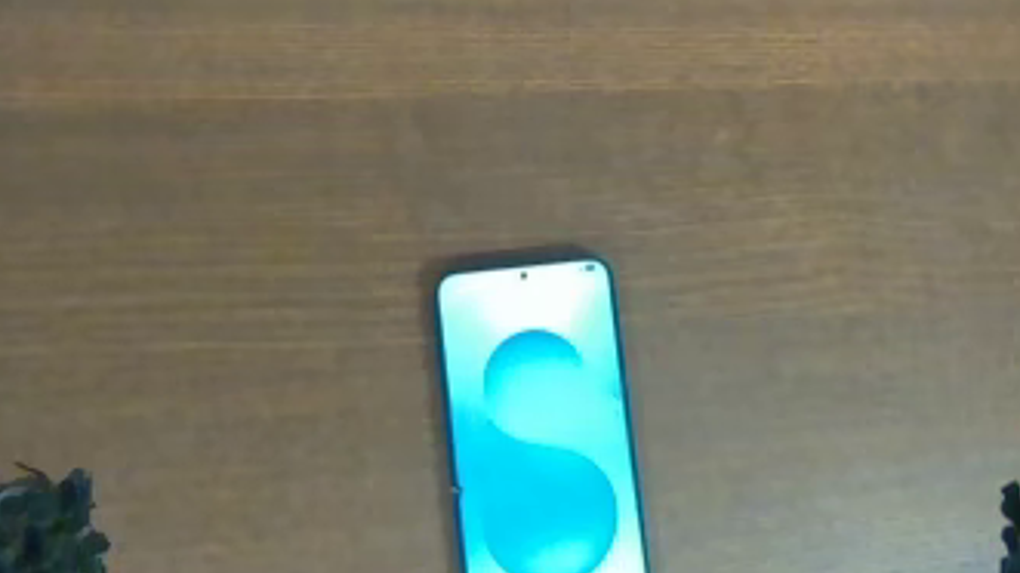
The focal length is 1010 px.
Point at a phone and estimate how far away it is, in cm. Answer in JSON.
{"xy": [531, 352], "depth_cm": 41.3}
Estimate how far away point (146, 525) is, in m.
0.381
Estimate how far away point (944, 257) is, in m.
0.470
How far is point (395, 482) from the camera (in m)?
0.402
